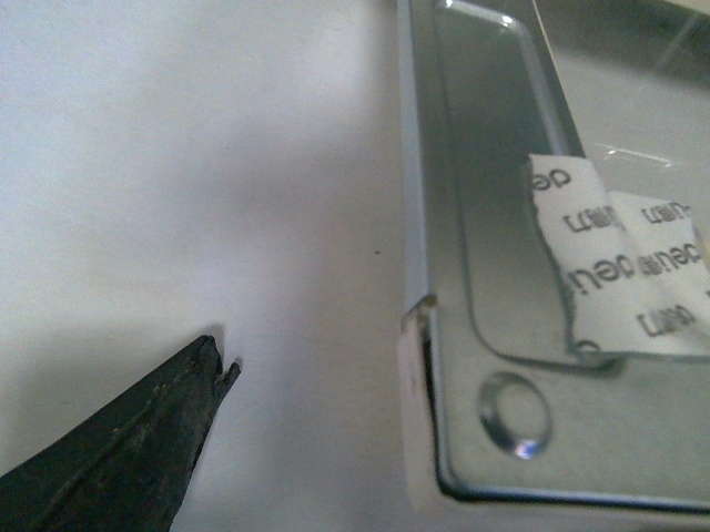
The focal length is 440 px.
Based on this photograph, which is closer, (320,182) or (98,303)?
(98,303)

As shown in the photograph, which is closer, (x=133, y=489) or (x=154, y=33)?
(x=133, y=489)

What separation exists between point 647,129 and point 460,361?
0.175 m

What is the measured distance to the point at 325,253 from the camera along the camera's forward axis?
0.407 ft

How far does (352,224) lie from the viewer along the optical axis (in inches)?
5.10

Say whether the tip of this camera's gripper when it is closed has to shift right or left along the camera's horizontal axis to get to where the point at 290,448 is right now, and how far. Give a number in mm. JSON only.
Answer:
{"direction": "left", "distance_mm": 25}

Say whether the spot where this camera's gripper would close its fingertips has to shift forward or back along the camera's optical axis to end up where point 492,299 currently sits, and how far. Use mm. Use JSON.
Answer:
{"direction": "back", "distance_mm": 31}

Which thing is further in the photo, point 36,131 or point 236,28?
point 236,28

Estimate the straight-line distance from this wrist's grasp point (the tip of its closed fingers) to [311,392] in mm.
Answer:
25

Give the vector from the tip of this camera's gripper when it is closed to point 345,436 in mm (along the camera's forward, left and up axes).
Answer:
(5, 12, -21)

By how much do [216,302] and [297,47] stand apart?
9.5cm

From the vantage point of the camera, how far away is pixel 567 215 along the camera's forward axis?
0.254ft

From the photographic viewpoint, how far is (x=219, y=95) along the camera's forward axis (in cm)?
13.5

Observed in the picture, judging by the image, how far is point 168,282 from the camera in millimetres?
110

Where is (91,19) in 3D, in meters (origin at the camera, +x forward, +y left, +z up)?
(0.133, 0.080, 0.077)

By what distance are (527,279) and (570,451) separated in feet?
0.087

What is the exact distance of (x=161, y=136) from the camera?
12.4 centimetres

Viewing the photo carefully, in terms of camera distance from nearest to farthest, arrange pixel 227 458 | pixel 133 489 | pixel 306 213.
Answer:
pixel 133 489
pixel 227 458
pixel 306 213

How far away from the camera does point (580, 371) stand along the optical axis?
6.7 cm

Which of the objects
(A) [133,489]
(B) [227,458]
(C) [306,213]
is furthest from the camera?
(C) [306,213]

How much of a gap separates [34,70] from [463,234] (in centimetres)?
12.7

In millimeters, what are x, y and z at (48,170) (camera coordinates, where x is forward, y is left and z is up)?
(112, 79, 26)

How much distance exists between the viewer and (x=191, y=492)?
94mm

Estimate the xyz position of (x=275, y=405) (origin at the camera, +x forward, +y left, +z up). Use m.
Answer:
(0.105, 0.019, -0.032)

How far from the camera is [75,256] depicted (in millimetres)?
106
